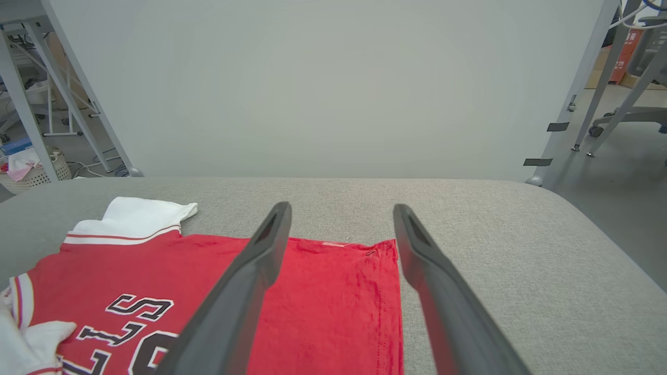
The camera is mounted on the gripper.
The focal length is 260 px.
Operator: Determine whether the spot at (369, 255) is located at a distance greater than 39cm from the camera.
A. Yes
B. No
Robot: B
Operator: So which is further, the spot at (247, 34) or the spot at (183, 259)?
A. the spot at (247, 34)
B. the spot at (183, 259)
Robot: A
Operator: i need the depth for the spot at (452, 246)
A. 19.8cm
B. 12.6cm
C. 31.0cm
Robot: C
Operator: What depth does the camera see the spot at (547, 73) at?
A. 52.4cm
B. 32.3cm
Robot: A
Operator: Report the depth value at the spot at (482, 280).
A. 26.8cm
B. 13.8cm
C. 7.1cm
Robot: A
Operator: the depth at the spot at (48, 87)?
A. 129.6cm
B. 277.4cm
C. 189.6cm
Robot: C
